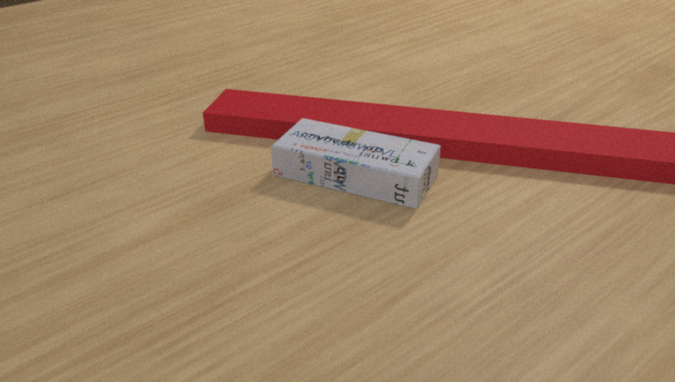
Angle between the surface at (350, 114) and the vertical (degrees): 90
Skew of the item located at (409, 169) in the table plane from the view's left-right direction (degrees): 24
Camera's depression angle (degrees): 33
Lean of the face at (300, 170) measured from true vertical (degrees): 0
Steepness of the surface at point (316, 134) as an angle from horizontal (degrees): 0
